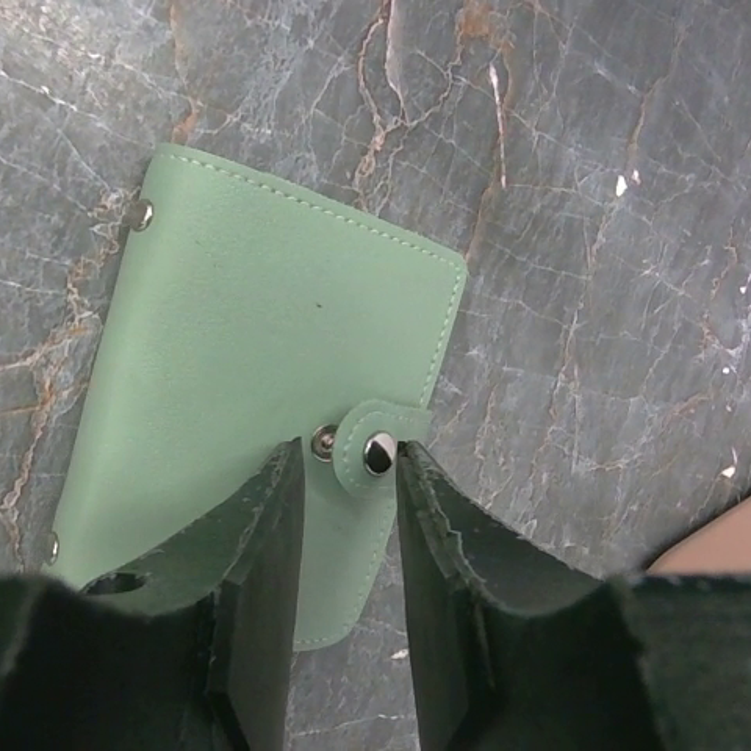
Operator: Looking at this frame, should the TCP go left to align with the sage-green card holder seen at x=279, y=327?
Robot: Yes.
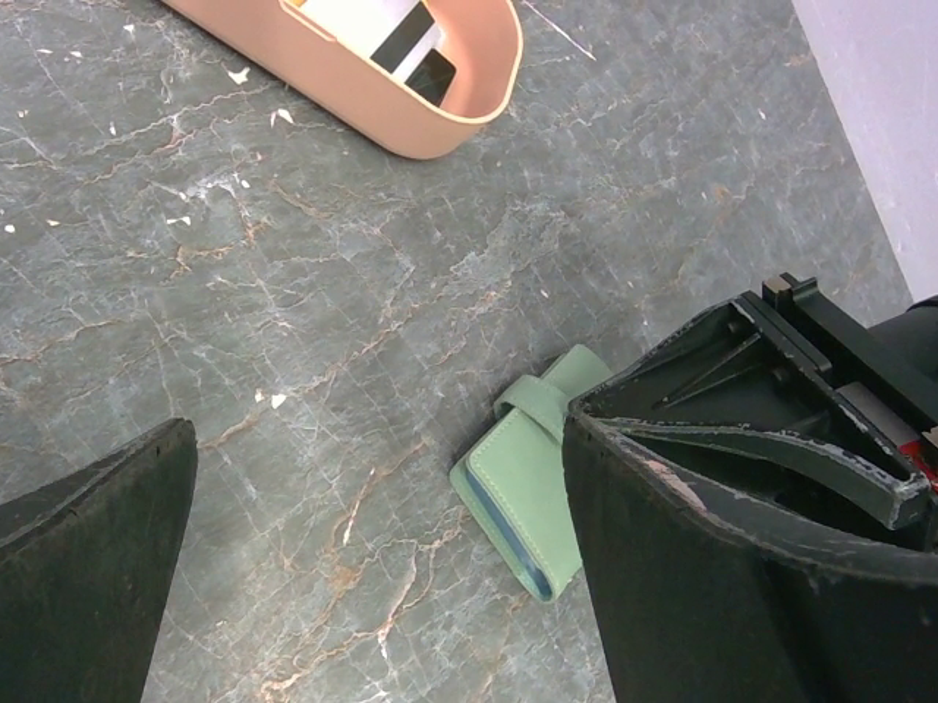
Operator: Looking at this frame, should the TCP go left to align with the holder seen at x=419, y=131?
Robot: No.
